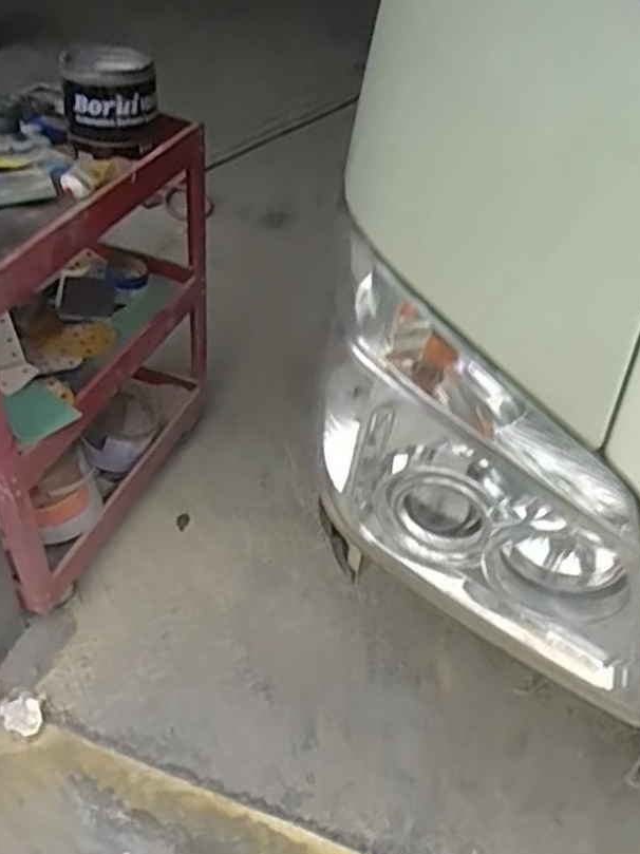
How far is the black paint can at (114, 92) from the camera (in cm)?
123.4
